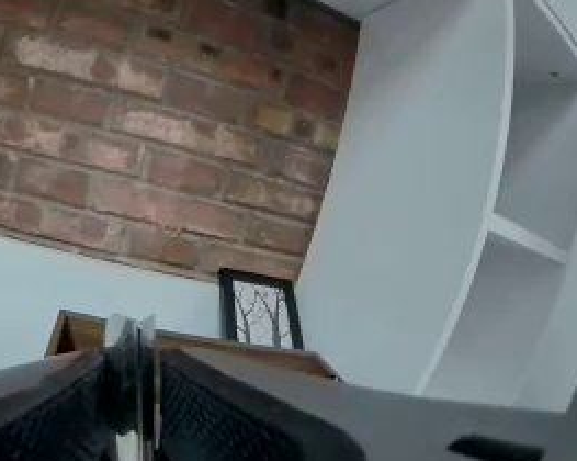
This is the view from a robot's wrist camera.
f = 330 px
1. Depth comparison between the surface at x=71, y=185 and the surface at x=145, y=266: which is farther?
The surface at x=145, y=266
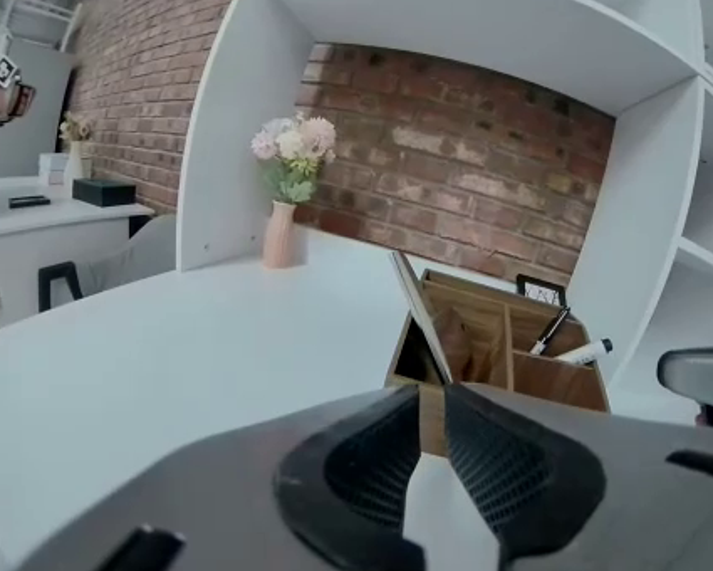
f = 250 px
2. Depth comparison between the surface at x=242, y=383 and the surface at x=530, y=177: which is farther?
The surface at x=530, y=177
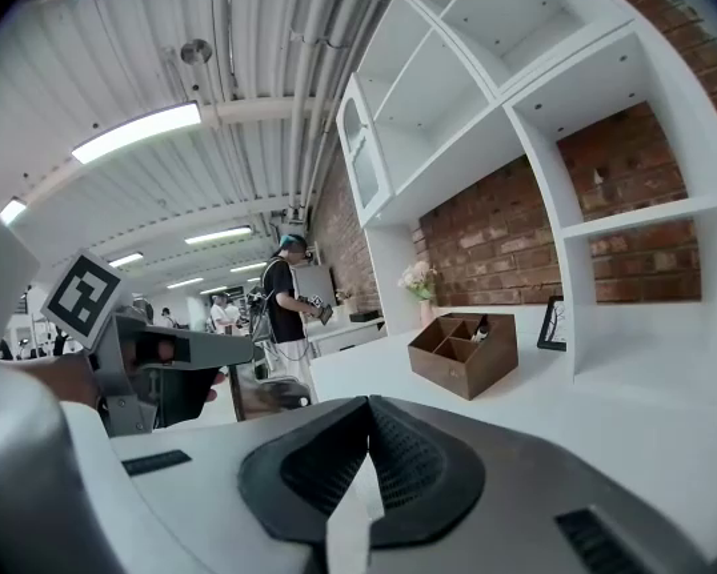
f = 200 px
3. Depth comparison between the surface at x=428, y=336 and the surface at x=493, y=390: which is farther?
The surface at x=428, y=336
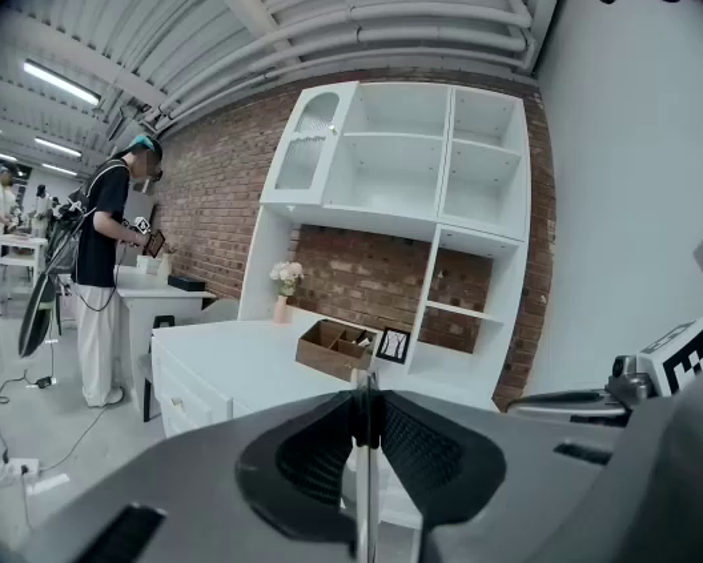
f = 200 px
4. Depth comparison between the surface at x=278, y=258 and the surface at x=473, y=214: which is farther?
The surface at x=278, y=258
